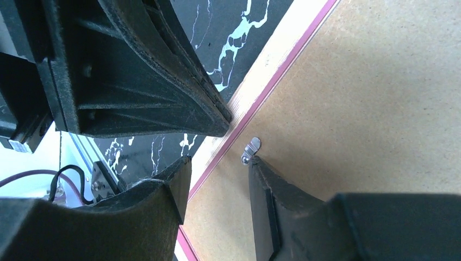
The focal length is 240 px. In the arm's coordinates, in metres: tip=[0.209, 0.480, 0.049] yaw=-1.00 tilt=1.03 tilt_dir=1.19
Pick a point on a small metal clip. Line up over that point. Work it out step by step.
Small metal clip: pixel (253, 146)
Going straight down, the gripper lands at: (238, 156)
Offset right in the image: about 0.014 m
Offset up in the image: about 0.009 m
Image right, in the arm's axes = (cos(yaw), sin(yaw)) = (cos(-1.00), sin(-1.00)) = (0.540, -0.841)
Image up, in the arm's axes = (-sin(yaw), cos(yaw)) = (0.841, 0.540)
Move = offset right * image right + offset up * image up = 0.014 * (0.540, -0.841) + 0.009 * (0.841, 0.540) = (0.015, -0.007) m
Target = tip + move = (0.209, 0.480) + (0.015, -0.007) = (0.224, 0.473) m
Length of the move = sqrt(0.015^2 + (-0.007)^2) = 0.017 m
Lined up before moving (within 0.02 m)? 0.017 < 0.02, so yes
